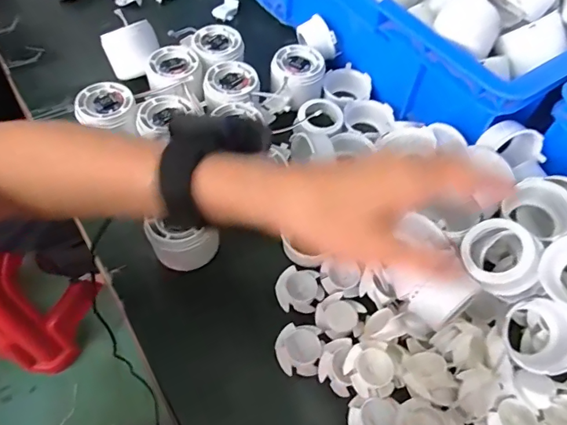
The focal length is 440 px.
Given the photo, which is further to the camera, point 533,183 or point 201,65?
point 201,65

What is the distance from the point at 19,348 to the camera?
0.94 meters

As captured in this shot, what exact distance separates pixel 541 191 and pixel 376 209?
0.690ft

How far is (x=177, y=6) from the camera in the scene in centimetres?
62.1

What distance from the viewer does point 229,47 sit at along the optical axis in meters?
0.49

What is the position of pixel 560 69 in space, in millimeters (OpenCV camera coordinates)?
(234, -121, 383)

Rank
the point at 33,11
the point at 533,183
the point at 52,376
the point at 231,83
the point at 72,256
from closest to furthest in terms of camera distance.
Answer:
1. the point at 533,183
2. the point at 231,83
3. the point at 33,11
4. the point at 72,256
5. the point at 52,376

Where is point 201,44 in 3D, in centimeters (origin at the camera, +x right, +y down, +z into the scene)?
(-9.2, -18.8, 49.6)

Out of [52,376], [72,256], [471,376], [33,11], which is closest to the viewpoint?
[471,376]

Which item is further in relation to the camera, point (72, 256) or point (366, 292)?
point (72, 256)

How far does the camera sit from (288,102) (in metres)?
0.48

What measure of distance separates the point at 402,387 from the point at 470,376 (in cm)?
5.0

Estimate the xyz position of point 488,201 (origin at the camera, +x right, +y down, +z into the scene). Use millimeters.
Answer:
(172, -10, 379)

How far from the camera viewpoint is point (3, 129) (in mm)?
279

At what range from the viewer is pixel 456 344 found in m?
0.34

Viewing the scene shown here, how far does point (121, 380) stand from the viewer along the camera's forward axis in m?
1.02

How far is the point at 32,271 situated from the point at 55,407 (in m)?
0.34

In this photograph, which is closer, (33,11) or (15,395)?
(33,11)

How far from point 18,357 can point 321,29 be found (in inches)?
36.87

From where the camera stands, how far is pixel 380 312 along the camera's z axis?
36.9 centimetres

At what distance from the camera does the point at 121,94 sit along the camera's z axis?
0.45 meters

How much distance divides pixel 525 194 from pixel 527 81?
0.09 m

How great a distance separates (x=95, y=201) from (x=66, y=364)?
93.8 centimetres
